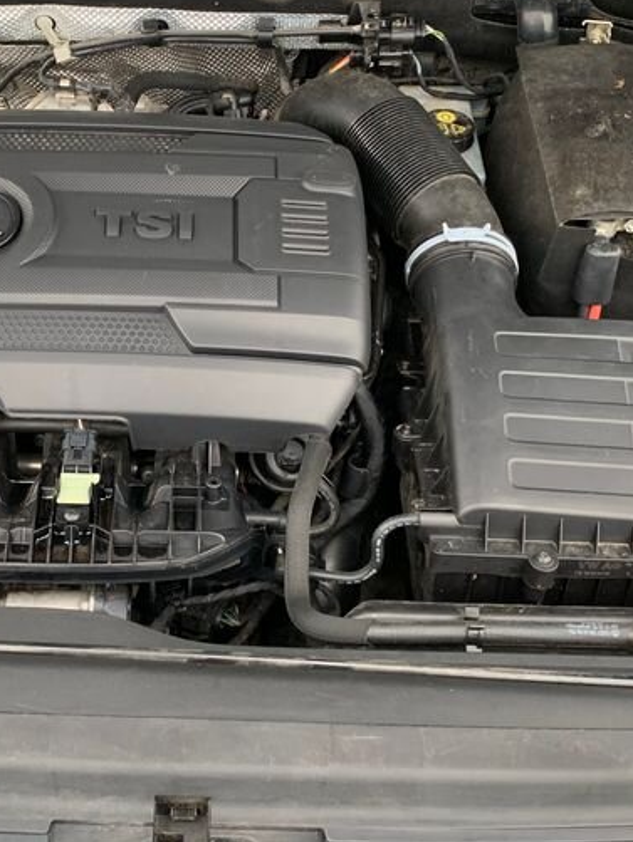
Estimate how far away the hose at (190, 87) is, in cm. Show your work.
Edge pixels: (123, 88), (255, 84)
True size ≈ 13.1 cm
Size in pixels = sqrt((255 - 123)^2 + (88 - 84)^2) = 132 px
Focal length ≈ 1290 px
Depth = focal length * true size / size in pixels = 1290 * 13.1 / 132 = 128.0 cm
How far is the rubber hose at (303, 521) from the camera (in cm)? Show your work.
Edge pixels: (311, 435), (357, 645)
True size ≈ 16.1 cm
Size in pixels = sqrt((357 - 311)^2 + (645 - 435)^2) = 215 px
Depth = focal length * true size / size in pixels = 1290 * 16.1 / 215 = 96.6 cm
